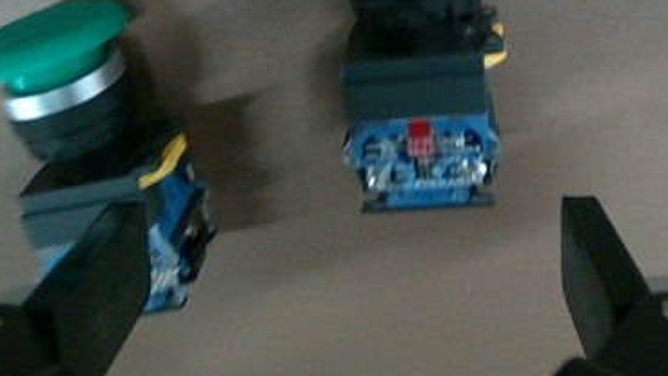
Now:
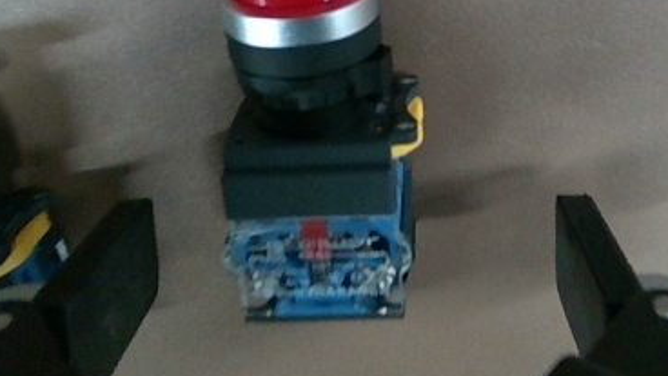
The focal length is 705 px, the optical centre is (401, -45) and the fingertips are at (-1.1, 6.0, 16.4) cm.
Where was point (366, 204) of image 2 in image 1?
[463, 106]
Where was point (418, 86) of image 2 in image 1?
[497, 15]
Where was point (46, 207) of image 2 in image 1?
[182, 131]
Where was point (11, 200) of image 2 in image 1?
[153, 126]
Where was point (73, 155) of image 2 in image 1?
[202, 88]
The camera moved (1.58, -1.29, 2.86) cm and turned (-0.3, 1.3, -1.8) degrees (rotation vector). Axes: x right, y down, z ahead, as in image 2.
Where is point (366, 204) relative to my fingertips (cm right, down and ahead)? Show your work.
Match in image 1: (463, 106)
Lens distortion: small
With the camera's turn undone = (463, 106) rotated by (0.3, -1.3, 1.8) degrees = (442, 104)
Disparity in y = 104 − 204 = -100 px
Pixels from centre = 104 − (-45) = 149 px
Depth = (focal length × move down − pixels from centre × move ahead) ÷ disparity = (705 × (-1.29) − 149 × 2.86) ÷ (-100) = (-909.45 − 426.14) ÷ (-100) = -1335.59 ÷ (-100) = 13.4 cm
Right of the camera = (x − centre x) × depth ÷ focal length = (366 − 401) × 13.4 ÷ 705 = -0.7 cm
Down from the camera = (y − centre y) × depth ÷ focal length = (204 − (-45)) × 13.4 ÷ 705 = 4.7 cm
From the fingertips = (right, down, depth) − fingertips = (-0.7, 4.7, 13.4) − (-1.1, 6.0, 16.4) = (0.4, -1.3, -3.0) cm
If I closed now, would that point be between the fingertips? maybe
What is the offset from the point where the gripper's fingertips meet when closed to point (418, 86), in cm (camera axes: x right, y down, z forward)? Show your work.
Match in image 1: (497, 15)
Lens distortion: small
With the camera's turn undone = (497, 15) rotated by (0.3, -1.3, 1.8) degrees = (479, 14)
Disparity in y = 14 − 86 = -72 px
Pixels from centre = 14 − (-45) = 59 px
Depth = (focal length × move down − pixels from centre × move ahead) ÷ disparity = (705 × (-1.29) − 59 × 2.86) ÷ (-72) = (-909.45 − 168.74) ÷ (-72) = -1078.19 ÷ (-72) = 15.0 cm
Right of the camera = (x − centre x) × depth ÷ focal length = (418 − 401) × 15.0 ÷ 705 = 0.4 cm
Down from the camera = (y − centre y) × depth ÷ focal length = (86 − (-45)) × 15.0 ÷ 705 = 2.8 cm
From the fingertips = (right, down, depth) − fingertips = (0.4, 2.8, 15.0) − (-1.1, 6.0, 16.4) = (1.5, -3.2, -1.4) cm
If I closed now, would that point be between the fingertips? no
